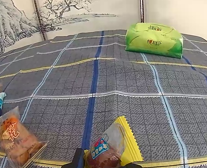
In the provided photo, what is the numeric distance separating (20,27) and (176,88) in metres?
0.790

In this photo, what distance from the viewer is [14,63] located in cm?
39.6

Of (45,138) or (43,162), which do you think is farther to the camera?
(45,138)

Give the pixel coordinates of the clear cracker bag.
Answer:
(16, 139)

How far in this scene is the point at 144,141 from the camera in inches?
5.37

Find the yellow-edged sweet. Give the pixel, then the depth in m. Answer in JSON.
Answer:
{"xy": [108, 152], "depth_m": 0.088}

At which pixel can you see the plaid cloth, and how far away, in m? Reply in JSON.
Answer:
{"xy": [169, 121], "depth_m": 0.156}

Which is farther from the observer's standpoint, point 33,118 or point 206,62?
point 206,62

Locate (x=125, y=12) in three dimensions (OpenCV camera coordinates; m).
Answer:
(0.100, -0.341, 0.602)

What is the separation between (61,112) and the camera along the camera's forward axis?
0.613 ft

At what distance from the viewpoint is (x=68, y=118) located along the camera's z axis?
0.175m

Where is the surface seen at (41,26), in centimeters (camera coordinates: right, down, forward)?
(-31.6, -32.0, 66.1)

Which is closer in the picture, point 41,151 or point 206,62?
point 41,151

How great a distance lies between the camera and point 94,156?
0.090 metres

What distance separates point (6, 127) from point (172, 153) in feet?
0.639

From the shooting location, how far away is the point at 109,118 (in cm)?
16.8

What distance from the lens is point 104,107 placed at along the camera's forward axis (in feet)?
0.606

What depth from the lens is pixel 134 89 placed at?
213 millimetres

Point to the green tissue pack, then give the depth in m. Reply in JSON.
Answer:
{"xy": [154, 41], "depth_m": 0.299}

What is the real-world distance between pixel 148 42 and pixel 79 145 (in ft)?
0.870

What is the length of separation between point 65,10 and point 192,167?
73.2 centimetres
